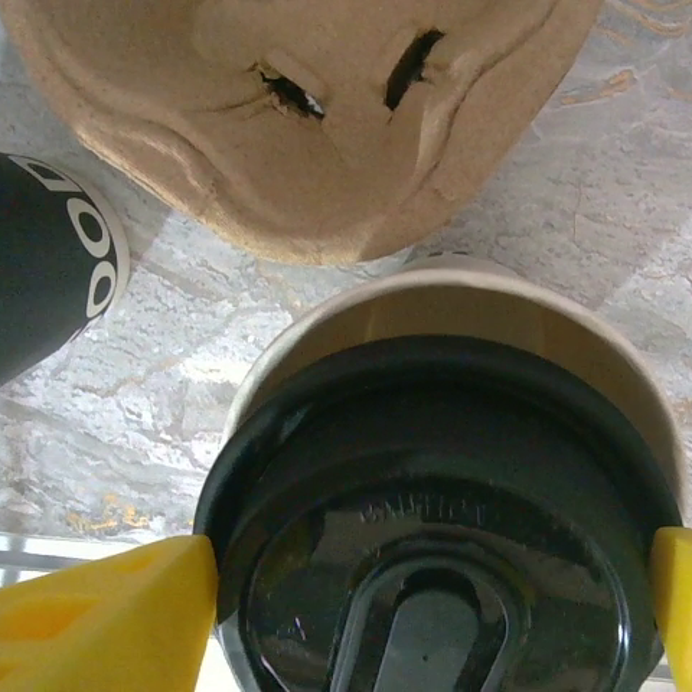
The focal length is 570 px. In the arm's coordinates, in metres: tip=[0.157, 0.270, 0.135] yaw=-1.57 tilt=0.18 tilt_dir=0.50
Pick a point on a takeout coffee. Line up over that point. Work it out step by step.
Takeout coffee: at (440, 462)
Going straight down, the gripper lands at: (433, 559)
Gap right in the image ~ 0.002 m
Gap up in the image ~ 0.022 m
Image right, in the arm's axes = (cos(yaw), sin(yaw)) = (cos(-1.57), sin(-1.57)) = (0.001, -1.000)
Image up, in the arm's axes = (-sin(yaw), cos(yaw)) = (1.000, 0.001)
Move = gap right * image right + gap up * image up = 0.002 * (0.001, -1.000) + 0.022 * (1.000, 0.001) = (0.022, -0.002) m
New position = tip + move = (0.157, 0.270) + (0.022, -0.002) = (0.179, 0.268) m
Distance to move = sqrt(0.022**2 + (-0.002)**2) = 0.022 m
Lined up before moving (within 0.02 m)? 0.022 >= 0.02, so no
